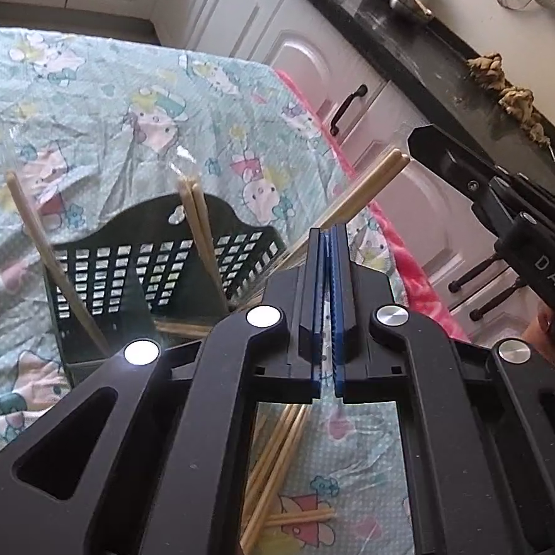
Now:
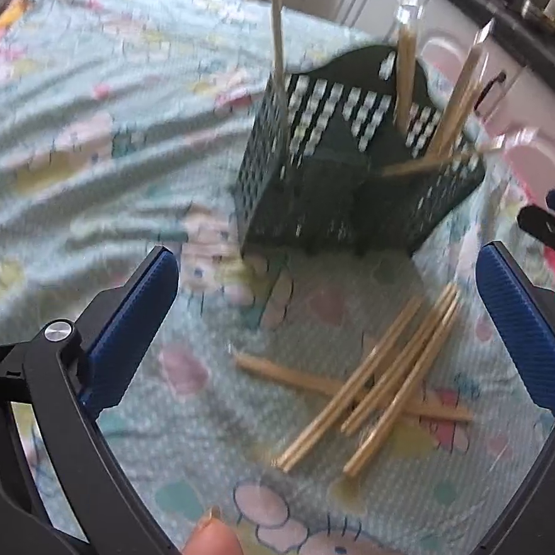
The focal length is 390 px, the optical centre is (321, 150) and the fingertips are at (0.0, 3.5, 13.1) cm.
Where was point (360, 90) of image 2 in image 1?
[150, 245]
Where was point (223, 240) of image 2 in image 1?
[57, 393]
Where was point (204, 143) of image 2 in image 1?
[18, 280]
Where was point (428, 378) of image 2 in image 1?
[282, 491]
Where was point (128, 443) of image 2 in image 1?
out of view
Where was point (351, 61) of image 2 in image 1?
[133, 217]
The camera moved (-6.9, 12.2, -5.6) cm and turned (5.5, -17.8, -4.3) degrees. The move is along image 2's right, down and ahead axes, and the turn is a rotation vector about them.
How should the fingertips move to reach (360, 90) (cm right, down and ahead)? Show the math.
Match in image 1: (150, 245)
Lens distortion: significant, but it mostly cancels in the depth
Without the rotation = (150, 245) rotated by (-5.5, 17.8, 4.3) degrees = (271, 268)
Parallax in y = 268 - 90 = 178 px
Pixels from centre = 268 - 150 = 118 px
Depth = (focal length * move down - pixels from centre * move ahead) / parallax = (390 * 12.2 - 118 * (-5.6)) / 178 = (4758 - (-660.8)) / 178 = 5418.8 / 178 = 30.4 cm
Right of the camera = (x - centre x) * depth / focal length = (360 - 321) * 30.4 / 390 = 3.0 cm
Down from the camera = (y - centre y) * depth / focal length = (90 - 150) * 30.4 / 390 = -4.7 cm
From the fingertips = (right, down, depth) - fingertips = (3.0, -4.7, 30.4) - (0.0, 3.5, 13.1) = (3.0, -8.2, 17.3) cm
Between the fingers? no
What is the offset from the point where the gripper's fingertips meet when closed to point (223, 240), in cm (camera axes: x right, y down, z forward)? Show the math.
Match in image 1: (57, 393)
Lens distortion: too large to triangulate
Estimated depth ≈ 28.4 cm
Right of the camera ≈ -7.4 cm
Down from the camera ≈ 6.9 cm
From the fingertips = (right, down, depth) - fingertips = (-7.4, 6.9, 28.4) - (0.0, 3.5, 13.1) = (-7.4, 3.4, 15.3) cm
Between the fingers? no
